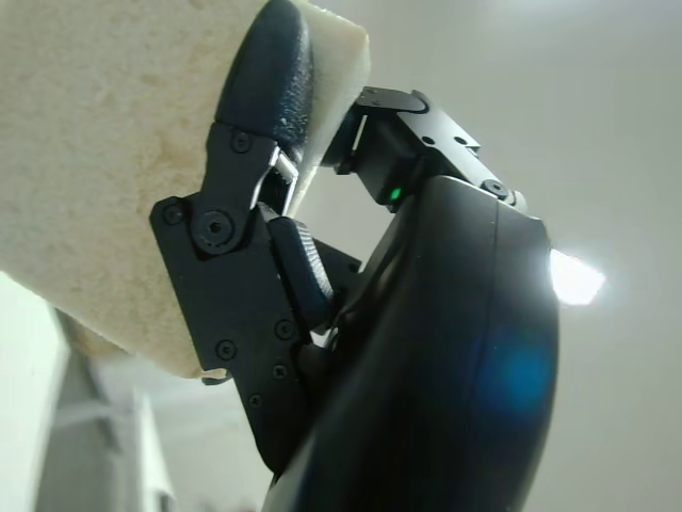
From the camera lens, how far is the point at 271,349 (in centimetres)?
7.2

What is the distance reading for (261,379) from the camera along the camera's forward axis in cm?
7.2

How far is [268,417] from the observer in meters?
0.072

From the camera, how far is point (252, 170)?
0.073 meters

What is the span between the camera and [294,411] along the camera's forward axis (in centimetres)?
7.1

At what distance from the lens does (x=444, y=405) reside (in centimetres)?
5.3

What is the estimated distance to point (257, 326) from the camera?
73 mm

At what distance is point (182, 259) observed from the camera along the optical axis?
0.074 metres

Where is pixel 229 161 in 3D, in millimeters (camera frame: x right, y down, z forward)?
(-23, -21, 73)

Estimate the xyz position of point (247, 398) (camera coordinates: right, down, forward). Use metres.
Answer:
(-0.019, 0.033, 0.072)

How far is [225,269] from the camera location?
2.89 inches

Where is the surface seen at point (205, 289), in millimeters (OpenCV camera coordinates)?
(-29, 9, 74)
